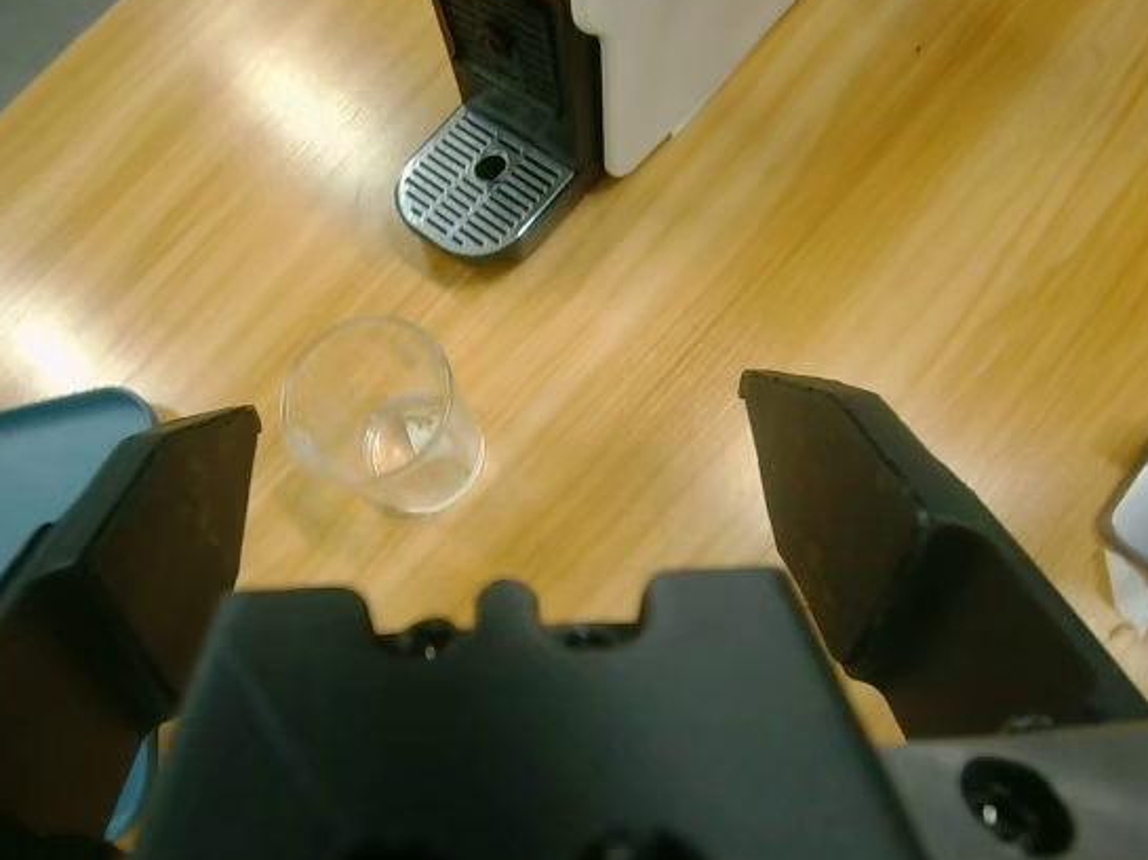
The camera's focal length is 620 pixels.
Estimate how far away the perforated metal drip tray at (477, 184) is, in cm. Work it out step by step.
True size ≈ 7.3 cm
Opposite edges: (440, 245), (512, 136)
Apparent size = √((512 - 440)² + (245 - 136)²) = 131 px
Depth = focal length × true size / apparent size = 620 × 7.3 / 131 = 34.5 cm
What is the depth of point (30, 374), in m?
0.385
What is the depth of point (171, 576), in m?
0.088
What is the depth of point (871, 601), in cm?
8.2
